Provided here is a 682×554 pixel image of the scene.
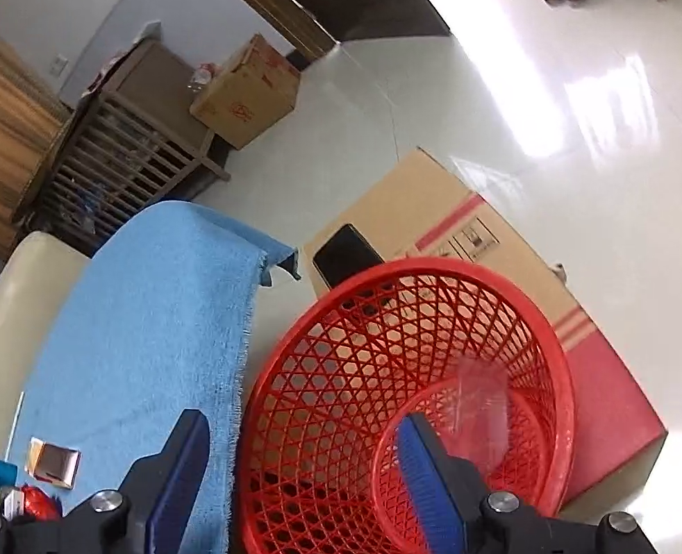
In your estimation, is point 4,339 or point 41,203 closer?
point 4,339

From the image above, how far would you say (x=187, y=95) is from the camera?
217.0 centimetres

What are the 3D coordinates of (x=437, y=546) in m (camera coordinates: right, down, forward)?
(0.022, 0.056, 0.076)

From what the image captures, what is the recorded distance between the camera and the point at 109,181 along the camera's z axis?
221.7cm

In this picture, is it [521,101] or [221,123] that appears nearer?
[521,101]

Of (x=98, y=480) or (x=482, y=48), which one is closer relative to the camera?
(x=98, y=480)

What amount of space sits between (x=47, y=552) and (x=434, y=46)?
186.9 cm

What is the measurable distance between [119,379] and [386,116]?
1.380m

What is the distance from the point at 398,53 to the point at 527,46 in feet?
2.257

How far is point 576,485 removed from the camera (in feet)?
0.873

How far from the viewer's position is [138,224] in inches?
26.25

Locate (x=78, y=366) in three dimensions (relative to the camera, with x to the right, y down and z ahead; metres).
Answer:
(-0.402, 0.133, 0.558)

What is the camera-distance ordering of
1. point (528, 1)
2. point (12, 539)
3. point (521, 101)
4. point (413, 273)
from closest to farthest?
point (12, 539), point (413, 273), point (521, 101), point (528, 1)

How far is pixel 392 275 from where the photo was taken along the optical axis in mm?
302

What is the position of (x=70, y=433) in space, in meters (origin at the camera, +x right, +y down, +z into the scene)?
(-0.357, 0.205, 0.458)

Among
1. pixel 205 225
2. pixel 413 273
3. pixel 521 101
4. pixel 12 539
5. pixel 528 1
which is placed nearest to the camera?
pixel 12 539

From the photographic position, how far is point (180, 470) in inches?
3.27

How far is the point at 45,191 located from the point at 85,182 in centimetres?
34.6

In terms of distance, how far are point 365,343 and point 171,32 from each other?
2.542 meters

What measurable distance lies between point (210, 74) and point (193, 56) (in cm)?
23.7

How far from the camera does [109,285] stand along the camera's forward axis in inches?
24.31

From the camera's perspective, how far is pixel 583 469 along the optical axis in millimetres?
269

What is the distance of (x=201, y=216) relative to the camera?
0.497 metres
